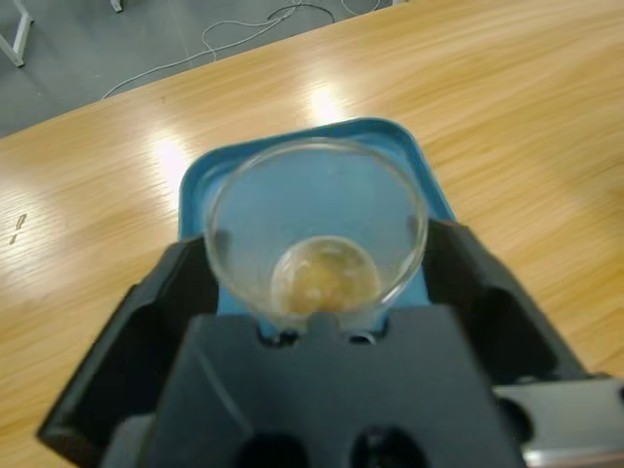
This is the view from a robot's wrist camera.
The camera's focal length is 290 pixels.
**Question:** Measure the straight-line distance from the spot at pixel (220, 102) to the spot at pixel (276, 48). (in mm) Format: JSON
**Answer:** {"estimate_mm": 89}

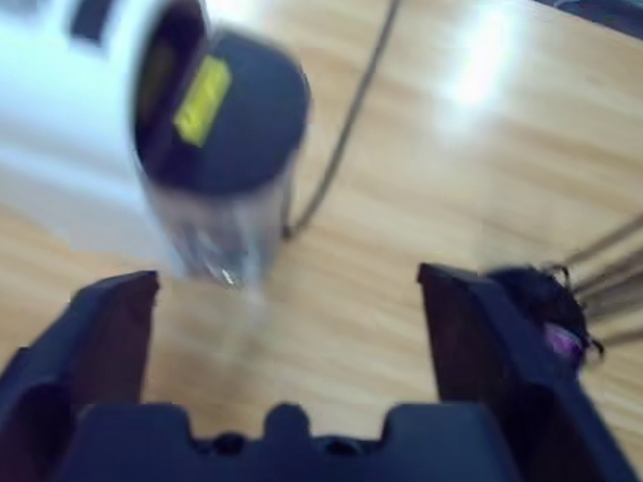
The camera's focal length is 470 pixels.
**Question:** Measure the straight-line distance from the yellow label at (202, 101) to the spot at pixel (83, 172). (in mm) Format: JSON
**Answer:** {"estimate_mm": 75}

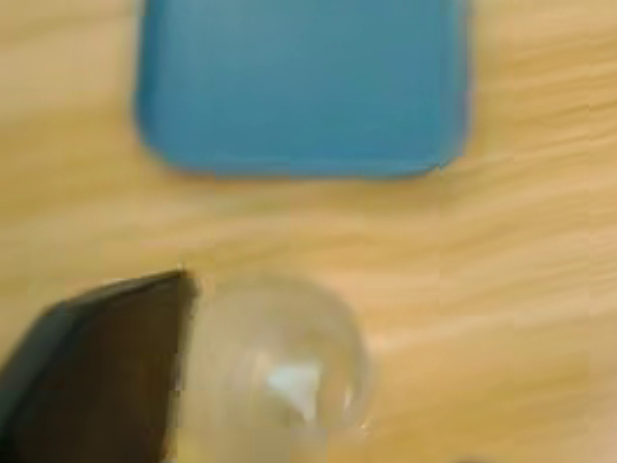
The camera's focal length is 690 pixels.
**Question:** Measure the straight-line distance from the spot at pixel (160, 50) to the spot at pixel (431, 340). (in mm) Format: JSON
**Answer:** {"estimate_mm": 211}

